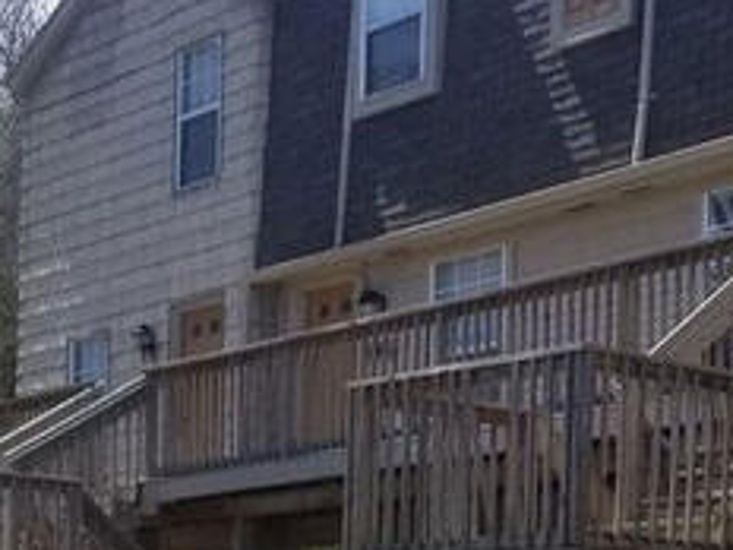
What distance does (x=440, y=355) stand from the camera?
1760 centimetres

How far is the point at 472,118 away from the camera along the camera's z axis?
20505mm

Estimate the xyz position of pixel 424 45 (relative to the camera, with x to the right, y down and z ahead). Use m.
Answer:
(0.48, -1.89, 21.23)

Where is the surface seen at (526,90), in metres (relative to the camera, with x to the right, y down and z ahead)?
(1.24, -1.44, 19.93)

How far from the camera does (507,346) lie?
56.2ft

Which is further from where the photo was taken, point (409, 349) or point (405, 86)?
point (405, 86)

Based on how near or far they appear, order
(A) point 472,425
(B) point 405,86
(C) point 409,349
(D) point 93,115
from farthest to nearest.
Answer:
1. (D) point 93,115
2. (B) point 405,86
3. (C) point 409,349
4. (A) point 472,425

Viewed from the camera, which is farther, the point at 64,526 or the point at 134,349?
the point at 134,349

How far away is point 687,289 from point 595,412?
3321 millimetres

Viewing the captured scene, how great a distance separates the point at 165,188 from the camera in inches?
967

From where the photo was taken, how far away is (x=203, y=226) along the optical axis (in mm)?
23932

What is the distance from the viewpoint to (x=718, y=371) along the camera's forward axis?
1342 centimetres

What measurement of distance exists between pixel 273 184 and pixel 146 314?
2252 mm

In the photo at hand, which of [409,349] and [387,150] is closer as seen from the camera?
[409,349]

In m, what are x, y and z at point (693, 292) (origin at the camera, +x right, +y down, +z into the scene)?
(2.05, 0.11, 16.04)

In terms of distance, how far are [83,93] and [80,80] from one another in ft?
0.50

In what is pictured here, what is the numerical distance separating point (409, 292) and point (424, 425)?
24.9ft

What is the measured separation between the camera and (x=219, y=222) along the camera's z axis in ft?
77.8

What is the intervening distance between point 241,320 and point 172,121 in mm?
2412

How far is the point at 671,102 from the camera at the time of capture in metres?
18.2

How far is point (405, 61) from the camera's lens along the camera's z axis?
21566mm

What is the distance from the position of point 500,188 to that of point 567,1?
4.99 ft

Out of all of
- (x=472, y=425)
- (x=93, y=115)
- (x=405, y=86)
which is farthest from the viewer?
(x=93, y=115)
